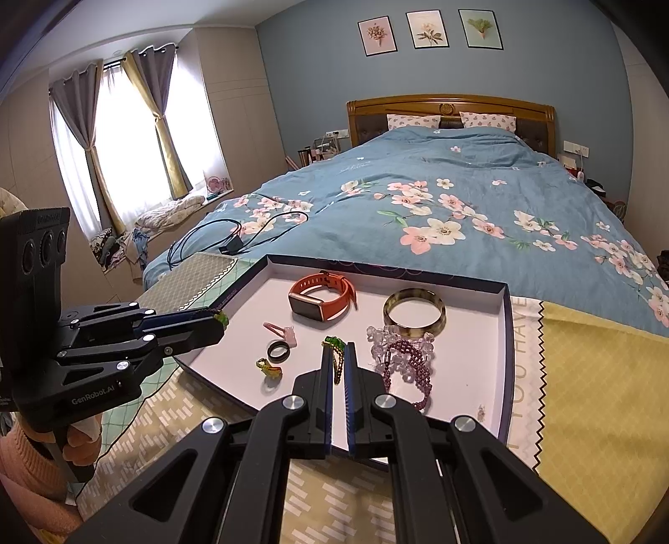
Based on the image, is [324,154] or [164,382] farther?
[324,154]

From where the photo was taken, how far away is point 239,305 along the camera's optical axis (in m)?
0.302

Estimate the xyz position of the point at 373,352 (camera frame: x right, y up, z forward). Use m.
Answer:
(0.033, -0.054, 0.218)

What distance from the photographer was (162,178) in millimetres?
1896

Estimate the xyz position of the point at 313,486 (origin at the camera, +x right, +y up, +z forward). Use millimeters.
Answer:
(-15, -131, 135)

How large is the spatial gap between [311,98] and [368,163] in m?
1.761

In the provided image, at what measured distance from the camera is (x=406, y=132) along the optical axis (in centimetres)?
155.3

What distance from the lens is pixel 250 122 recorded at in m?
2.124

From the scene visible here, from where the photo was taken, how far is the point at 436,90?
148.5 centimetres

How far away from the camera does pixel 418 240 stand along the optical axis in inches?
18.09

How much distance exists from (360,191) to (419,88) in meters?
1.728

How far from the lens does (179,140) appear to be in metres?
1.841

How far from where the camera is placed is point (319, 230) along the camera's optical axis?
1.818 ft

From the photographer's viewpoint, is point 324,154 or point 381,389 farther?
point 324,154

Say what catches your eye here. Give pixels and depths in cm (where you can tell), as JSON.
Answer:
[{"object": "tortoiseshell bangle", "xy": [414, 312]}, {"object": "orange smartwatch", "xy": [321, 299]}, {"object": "shallow white tray", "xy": [481, 377], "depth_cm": 17.5}, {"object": "pink hair clip", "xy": [281, 332]}]

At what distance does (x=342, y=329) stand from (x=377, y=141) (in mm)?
1758

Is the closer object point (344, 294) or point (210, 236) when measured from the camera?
point (344, 294)

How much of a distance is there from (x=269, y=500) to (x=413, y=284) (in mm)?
242
